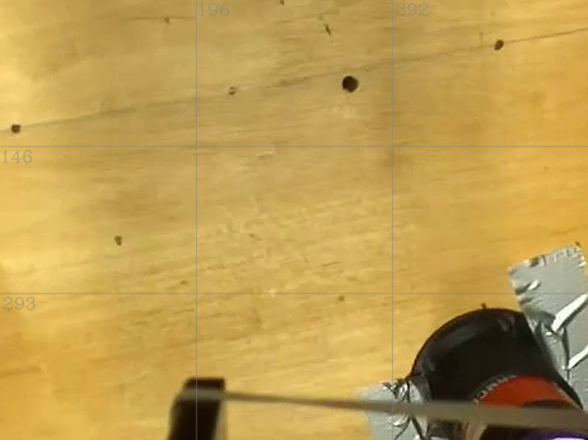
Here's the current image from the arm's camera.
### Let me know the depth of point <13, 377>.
I'd say 57.1cm.

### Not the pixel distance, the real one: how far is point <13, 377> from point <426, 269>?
My estimate is 27.5cm.

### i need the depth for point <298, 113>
53.7cm from the camera.

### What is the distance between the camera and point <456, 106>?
Approximately 54.2cm.

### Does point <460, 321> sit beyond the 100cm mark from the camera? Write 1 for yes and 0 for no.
0

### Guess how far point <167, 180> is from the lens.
I'd say 54.2cm.

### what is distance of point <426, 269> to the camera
Roughly 56.8cm.

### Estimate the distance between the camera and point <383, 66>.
53.3cm, roughly.

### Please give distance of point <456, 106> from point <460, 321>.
Estimated: 13.8cm.

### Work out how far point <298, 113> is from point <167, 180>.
Somewhere around 8.9cm.

